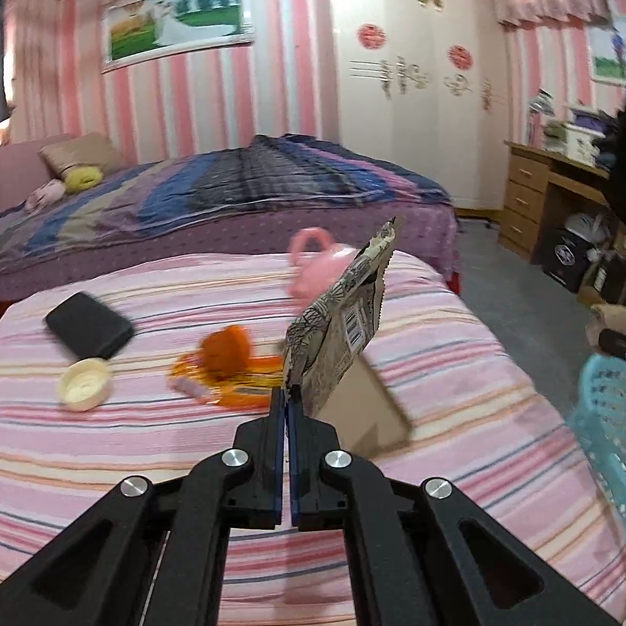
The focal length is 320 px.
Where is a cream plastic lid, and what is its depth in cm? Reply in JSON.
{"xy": [84, 386], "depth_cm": 28.2}
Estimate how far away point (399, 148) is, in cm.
201.1
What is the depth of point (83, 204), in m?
1.028
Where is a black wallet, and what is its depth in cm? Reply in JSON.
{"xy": [84, 325], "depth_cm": 34.5}
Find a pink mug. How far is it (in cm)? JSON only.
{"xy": [318, 271], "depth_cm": 32.0}
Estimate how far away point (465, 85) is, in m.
1.713
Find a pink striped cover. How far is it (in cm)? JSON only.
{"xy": [38, 482], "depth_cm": 18.5}
